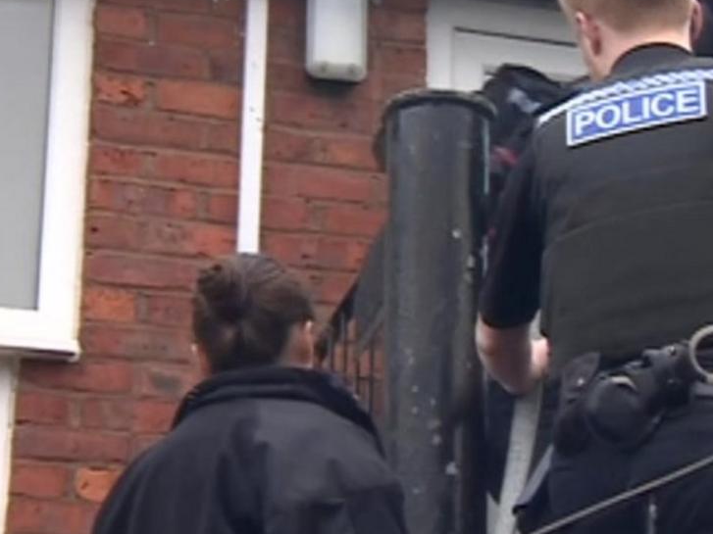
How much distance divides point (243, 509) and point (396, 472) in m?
0.91

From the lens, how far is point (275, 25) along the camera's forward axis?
7779 millimetres

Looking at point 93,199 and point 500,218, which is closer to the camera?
point 500,218

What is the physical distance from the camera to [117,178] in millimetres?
7450

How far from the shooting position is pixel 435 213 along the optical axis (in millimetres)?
6025

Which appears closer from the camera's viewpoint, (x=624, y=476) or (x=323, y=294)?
(x=624, y=476)

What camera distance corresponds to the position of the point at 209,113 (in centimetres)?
762

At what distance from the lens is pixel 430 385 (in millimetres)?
5868

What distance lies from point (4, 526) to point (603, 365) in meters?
2.55

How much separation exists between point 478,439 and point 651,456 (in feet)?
3.69

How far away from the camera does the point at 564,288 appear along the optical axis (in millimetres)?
4958

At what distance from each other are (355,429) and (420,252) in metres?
1.08

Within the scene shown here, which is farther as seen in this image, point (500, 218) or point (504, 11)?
point (504, 11)

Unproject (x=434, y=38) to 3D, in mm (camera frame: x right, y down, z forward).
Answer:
(219, -640, 7927)

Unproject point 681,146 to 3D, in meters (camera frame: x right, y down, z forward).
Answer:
(0.56, -0.21, 4.91)

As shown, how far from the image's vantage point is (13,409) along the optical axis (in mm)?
7119

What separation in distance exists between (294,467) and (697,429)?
0.69 m

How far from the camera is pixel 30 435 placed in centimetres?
709

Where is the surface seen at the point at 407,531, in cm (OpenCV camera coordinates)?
(10, 51, 543)

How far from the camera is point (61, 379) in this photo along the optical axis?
7171mm

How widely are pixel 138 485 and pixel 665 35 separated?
4.10ft
